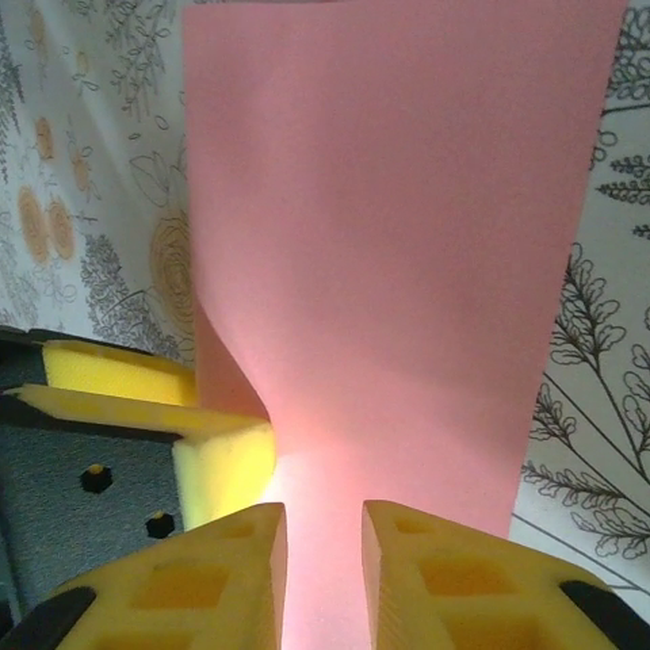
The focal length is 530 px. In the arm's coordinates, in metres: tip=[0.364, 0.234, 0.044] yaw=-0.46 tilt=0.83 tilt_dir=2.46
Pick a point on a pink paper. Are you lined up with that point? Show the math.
Pink paper: at (390, 149)
Spot straight below the gripper: (429, 461)
Error right in the image ≈ -0.010 m
Error up in the image ≈ 0.064 m
Image right, in the arm's axes = (cos(yaw), sin(yaw)) = (cos(-0.46), sin(-0.46)) = (0.896, -0.444)
Image up, in the arm's axes = (-sin(yaw), cos(yaw)) = (0.444, 0.896)
Move = error right × image right + error up × image up = -0.010 × (0.896, -0.444) + 0.064 × (0.444, 0.896) = (0.019, 0.062) m
Target = tip + move = (0.364, 0.234) + (0.019, 0.062) = (0.383, 0.296) m
Length of the move = √(0.019² + 0.062²) = 0.065 m
Lined up (within 0.02 m)? 0.065 ≥ 0.02, so no
